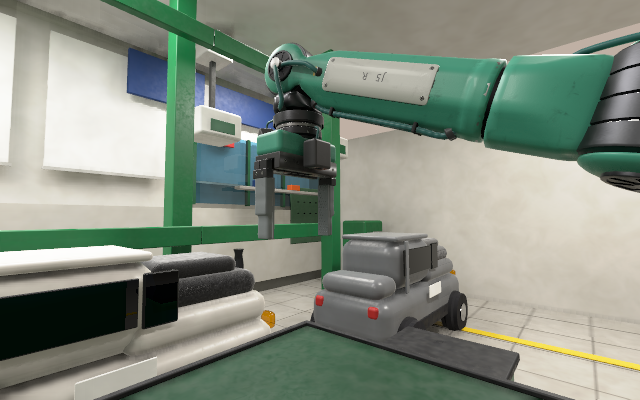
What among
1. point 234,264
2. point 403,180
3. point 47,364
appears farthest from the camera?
point 403,180

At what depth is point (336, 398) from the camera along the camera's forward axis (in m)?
0.668

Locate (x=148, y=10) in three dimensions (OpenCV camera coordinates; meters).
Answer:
(-1.253, -1.384, 2.225)

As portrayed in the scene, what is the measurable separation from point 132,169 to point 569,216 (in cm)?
581.9

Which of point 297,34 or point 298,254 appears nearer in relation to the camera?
point 297,34

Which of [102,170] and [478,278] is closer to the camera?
[102,170]

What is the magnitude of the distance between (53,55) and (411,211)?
544.7 centimetres

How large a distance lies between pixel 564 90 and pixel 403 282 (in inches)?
110.99

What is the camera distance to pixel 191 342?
1736 millimetres

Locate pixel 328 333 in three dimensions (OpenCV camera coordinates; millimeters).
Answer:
(29, 458, 1045)

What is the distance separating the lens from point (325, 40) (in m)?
3.960

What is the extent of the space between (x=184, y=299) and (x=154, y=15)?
2.052 m

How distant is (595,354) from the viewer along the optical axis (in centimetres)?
287.9

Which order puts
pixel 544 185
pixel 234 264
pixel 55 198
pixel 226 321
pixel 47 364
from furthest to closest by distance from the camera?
pixel 544 185, pixel 55 198, pixel 234 264, pixel 226 321, pixel 47 364

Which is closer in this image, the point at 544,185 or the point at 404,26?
the point at 404,26

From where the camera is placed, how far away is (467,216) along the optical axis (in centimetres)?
499.8

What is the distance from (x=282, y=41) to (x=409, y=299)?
136.50 inches

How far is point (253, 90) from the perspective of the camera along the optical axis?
5502 millimetres

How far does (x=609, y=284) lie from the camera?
3.868m

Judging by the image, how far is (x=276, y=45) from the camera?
160.28 inches

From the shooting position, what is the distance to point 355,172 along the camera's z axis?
6.485 metres

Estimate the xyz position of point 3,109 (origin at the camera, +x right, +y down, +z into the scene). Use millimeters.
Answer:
(-3134, -896, 3016)

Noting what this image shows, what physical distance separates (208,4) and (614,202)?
5420 millimetres
